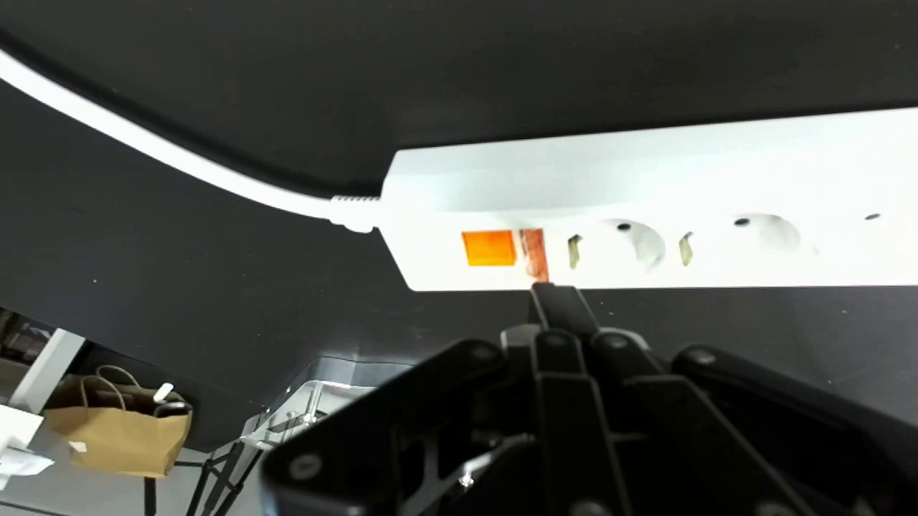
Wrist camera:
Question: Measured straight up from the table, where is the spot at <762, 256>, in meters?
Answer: Its height is 0.035 m.

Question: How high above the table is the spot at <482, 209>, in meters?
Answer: Its height is 0.034 m.

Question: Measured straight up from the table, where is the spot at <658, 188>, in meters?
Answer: It's 0.030 m up.

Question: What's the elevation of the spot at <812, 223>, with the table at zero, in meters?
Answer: Its height is 0.034 m.

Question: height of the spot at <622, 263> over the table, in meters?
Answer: It's 0.031 m up.

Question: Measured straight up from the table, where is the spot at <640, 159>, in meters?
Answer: Its height is 0.018 m.

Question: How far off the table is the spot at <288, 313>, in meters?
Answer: Its height is 0.000 m.

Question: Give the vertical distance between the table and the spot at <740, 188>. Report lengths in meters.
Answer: Its height is 0.030 m.

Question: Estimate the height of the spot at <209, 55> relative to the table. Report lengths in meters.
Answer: It's 0.000 m up.

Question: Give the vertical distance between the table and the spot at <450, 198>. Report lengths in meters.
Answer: It's 0.027 m up.

